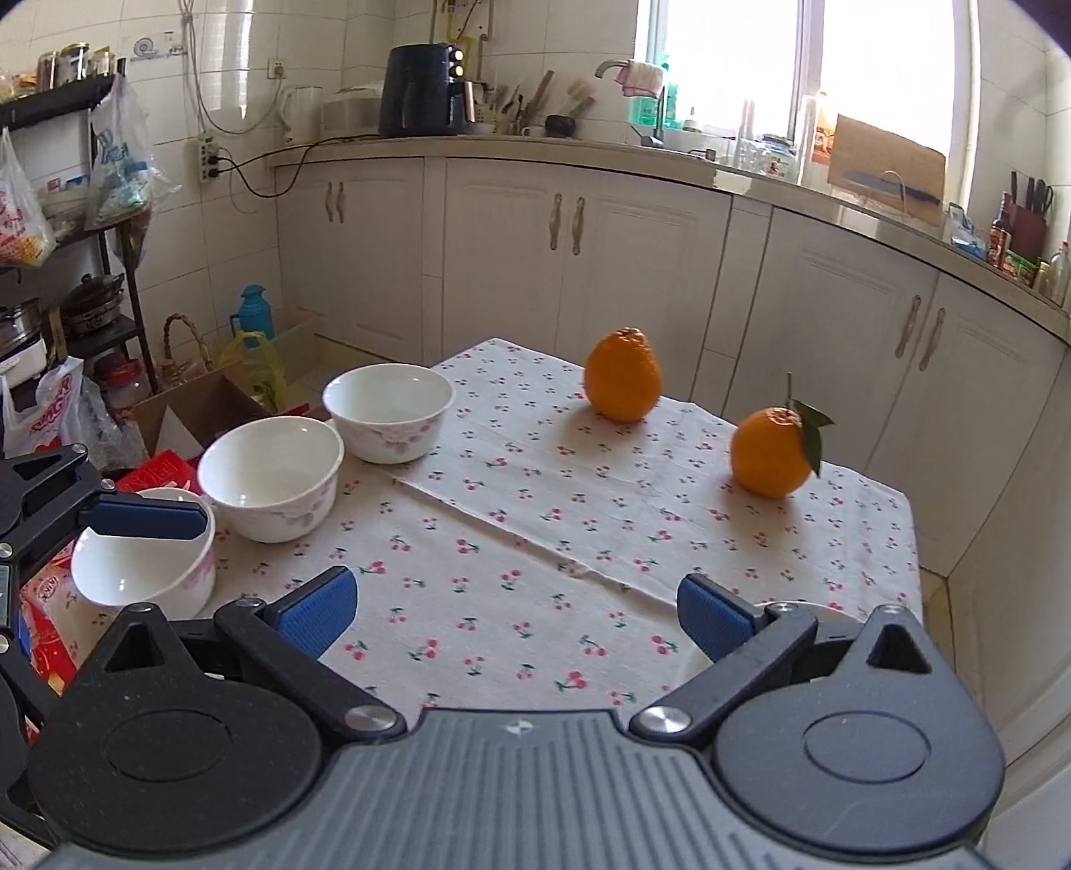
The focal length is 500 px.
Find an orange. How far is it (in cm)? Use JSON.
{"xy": [622, 379], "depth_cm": 46.7}
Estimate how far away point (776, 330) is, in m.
0.940
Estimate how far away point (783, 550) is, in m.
0.366
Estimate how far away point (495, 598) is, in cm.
31.3
